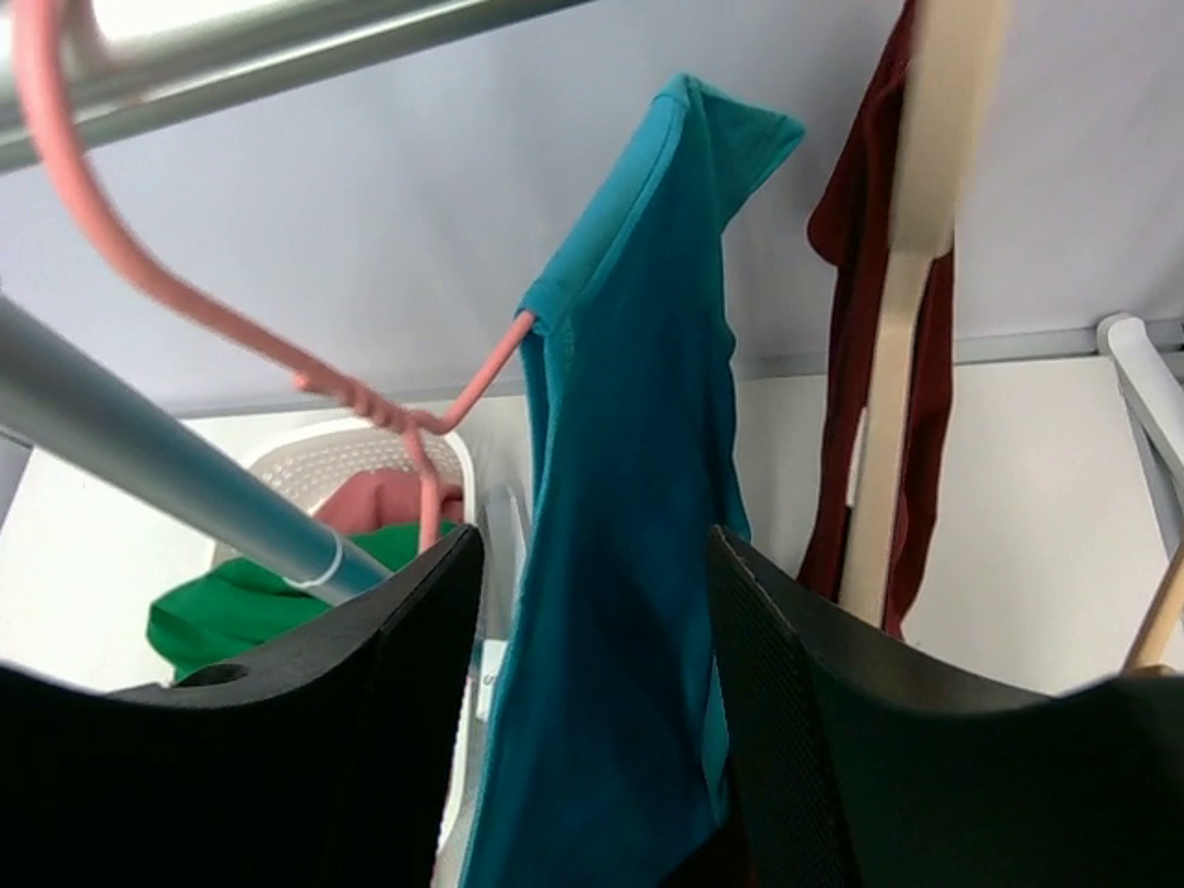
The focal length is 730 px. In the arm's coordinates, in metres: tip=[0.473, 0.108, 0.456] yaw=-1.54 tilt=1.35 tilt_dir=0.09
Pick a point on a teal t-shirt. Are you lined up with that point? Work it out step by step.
Teal t-shirt: at (659, 350)
Going straight down, the gripper lands at: (741, 728)
Offset right in the image ≈ 0.001 m
Offset up in the image ≈ 0.107 m
Image right, in the arm's axes = (cos(yaw), sin(yaw)) = (cos(-1.54), sin(-1.54)) = (0.031, -1.000)
Image up, in the arm's axes = (-sin(yaw), cos(yaw)) = (1.000, 0.031)
Move = offset right · image right + offset up · image up = 0.001 · (0.031, -1.000) + 0.107 · (1.000, 0.031) = (0.107, 0.002) m
Goal = tip + move = (0.473, 0.108) + (0.107, 0.002) = (0.580, 0.110) m
Distance to move = √(0.107² + 0.002²) = 0.107 m
Lined up (within 0.02 m)? 0.107 ≥ 0.02, so no
